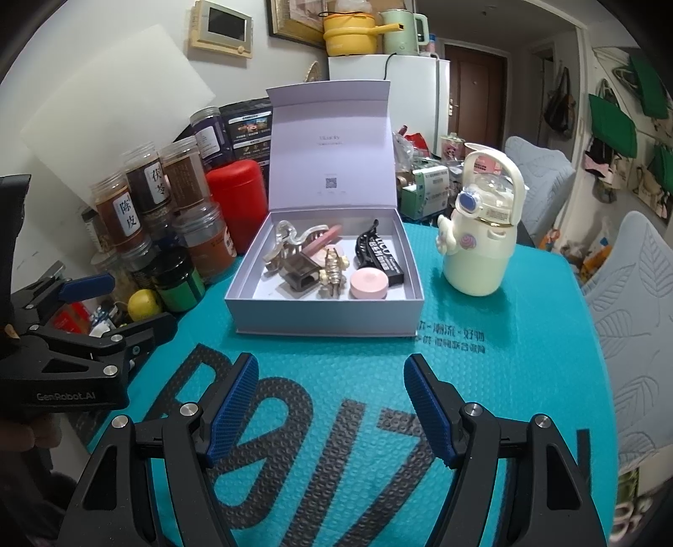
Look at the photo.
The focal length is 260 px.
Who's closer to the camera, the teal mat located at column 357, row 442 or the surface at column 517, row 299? The nearer one is the teal mat located at column 357, row 442.
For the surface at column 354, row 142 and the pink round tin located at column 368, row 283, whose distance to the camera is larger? My answer is the surface at column 354, row 142.
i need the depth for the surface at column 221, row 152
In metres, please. Looks like 0.373 metres.
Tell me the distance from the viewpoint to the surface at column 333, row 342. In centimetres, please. Depth: 29.2 centimetres.
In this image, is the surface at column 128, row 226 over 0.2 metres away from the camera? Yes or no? yes
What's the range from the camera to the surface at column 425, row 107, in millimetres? 813 millimetres, roughly.
